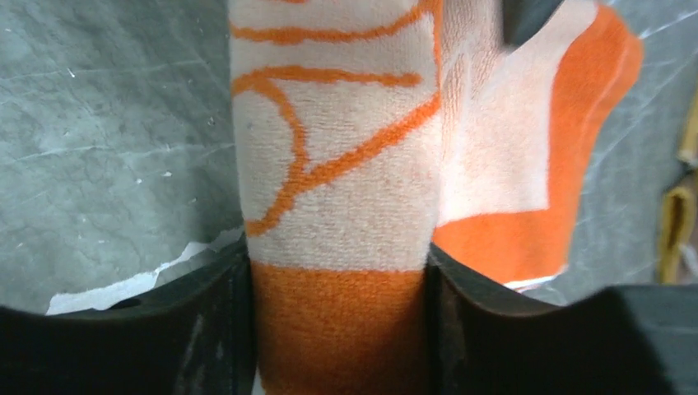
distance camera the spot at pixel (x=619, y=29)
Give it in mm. Around 204 mm
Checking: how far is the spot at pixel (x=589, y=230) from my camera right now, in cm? Around 29.7 cm
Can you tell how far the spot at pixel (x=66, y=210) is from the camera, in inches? Around 4.6 in
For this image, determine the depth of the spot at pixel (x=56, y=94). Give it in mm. Around 111 mm
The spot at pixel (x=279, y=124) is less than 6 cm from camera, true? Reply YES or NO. NO
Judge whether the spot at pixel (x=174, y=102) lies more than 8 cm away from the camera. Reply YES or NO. YES
